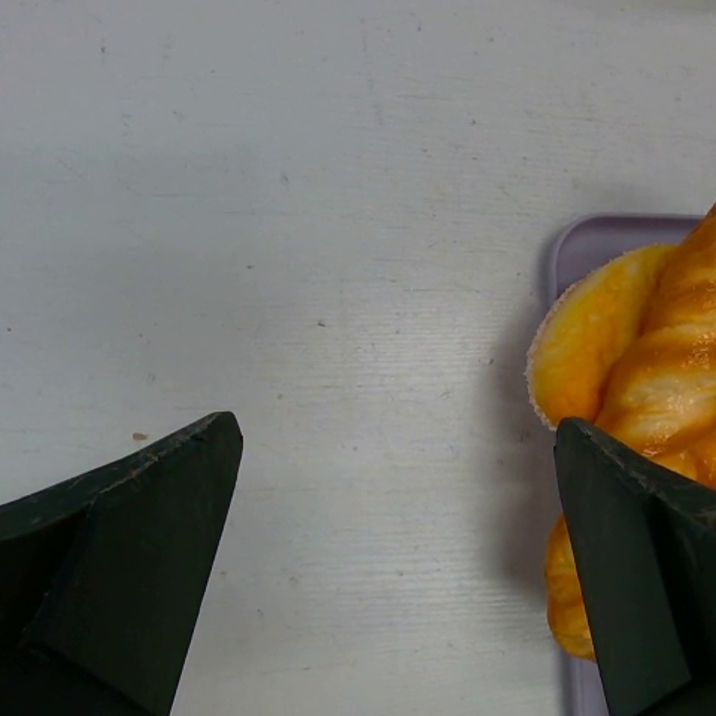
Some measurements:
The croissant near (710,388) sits 160 mm from the gripper's fingertips.
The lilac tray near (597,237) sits 237 mm from the gripper's fingertips.
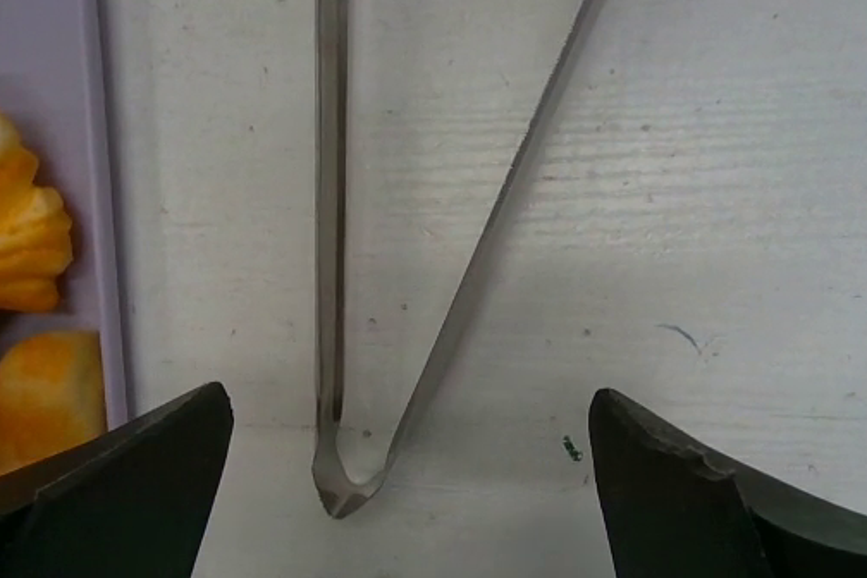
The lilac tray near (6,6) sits 183 mm from the gripper's fingertips.
